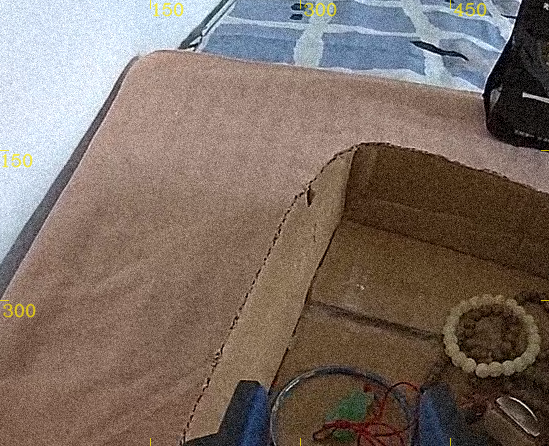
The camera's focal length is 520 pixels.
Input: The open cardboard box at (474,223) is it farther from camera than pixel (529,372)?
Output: yes
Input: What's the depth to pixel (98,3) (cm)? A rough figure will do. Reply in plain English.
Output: The depth is 40 centimeters.
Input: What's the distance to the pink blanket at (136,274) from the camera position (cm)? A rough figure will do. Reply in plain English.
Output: Its depth is about 31 centimeters.
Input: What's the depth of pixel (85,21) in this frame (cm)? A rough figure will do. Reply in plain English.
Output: About 39 centimeters.
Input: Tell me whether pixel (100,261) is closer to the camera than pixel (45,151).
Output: yes
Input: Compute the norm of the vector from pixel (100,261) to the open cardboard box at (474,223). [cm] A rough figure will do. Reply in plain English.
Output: Somewhere around 24 centimeters.
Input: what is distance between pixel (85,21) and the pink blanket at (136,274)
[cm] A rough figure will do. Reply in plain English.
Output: My estimate is 22 centimeters.
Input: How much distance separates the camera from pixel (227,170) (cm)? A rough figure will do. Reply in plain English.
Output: The camera is 39 centimeters from pixel (227,170).
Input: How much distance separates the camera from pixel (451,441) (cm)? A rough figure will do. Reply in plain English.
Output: I'd say 9 centimeters.
